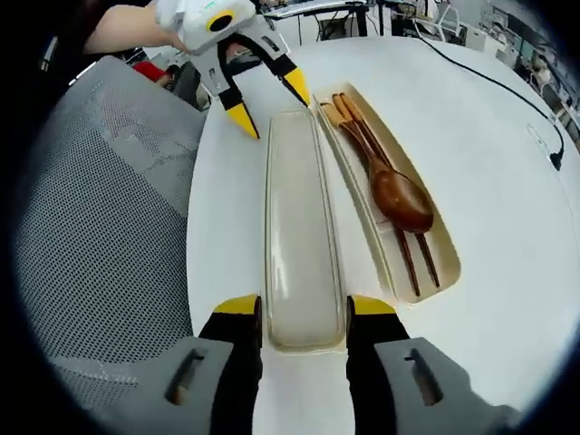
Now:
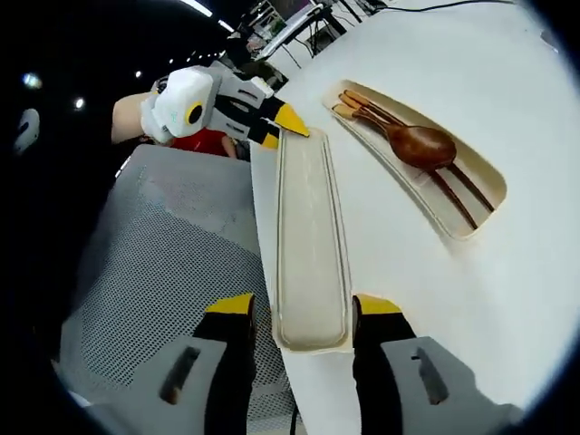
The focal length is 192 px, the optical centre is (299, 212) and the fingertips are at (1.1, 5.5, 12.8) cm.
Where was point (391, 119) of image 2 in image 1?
[379, 151]
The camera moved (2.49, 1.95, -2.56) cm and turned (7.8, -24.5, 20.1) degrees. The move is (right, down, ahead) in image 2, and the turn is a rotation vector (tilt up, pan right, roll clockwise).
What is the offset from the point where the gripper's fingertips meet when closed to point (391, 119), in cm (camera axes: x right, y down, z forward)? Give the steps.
In image 1: (379, 151)
Lens distortion: too large to triangulate
Depth ≈ 15.2 cm
Right of the camera ≈ 8.8 cm
Down from the camera ≈ -8.9 cm
Offset = (right, down, depth) - fingertips = (8.8, -8.9, 15.2) - (1.1, 5.5, 12.8) = (7.7, -14.4, 2.4) cm
Would closing now pinch that exact spot? no
